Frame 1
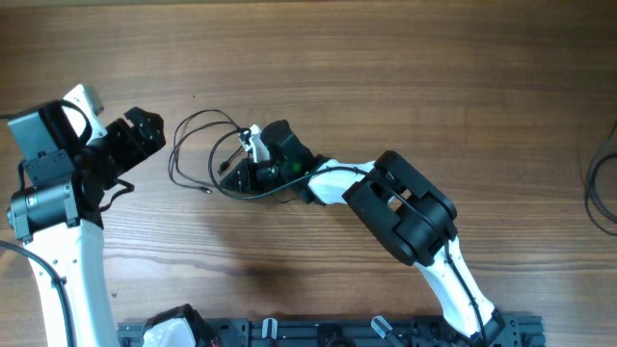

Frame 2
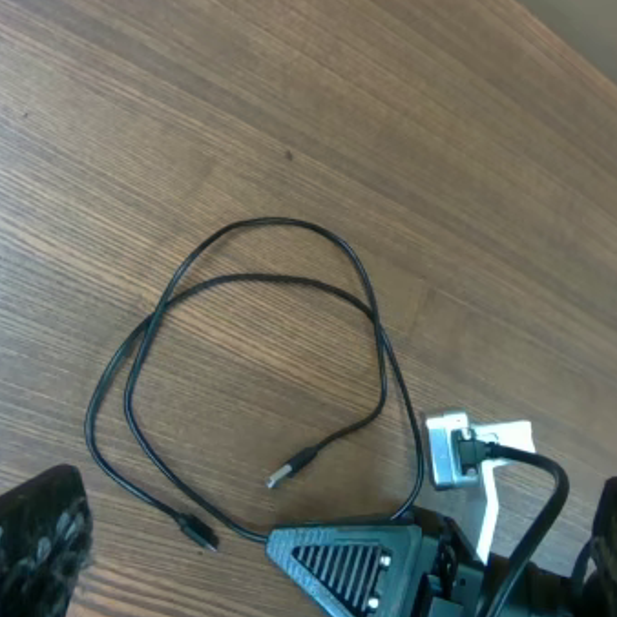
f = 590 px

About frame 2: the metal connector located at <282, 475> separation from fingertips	25 centimeters
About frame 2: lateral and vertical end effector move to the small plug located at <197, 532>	left by 8 centimeters, down by 17 centimeters
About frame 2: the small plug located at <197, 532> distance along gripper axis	14 centimeters
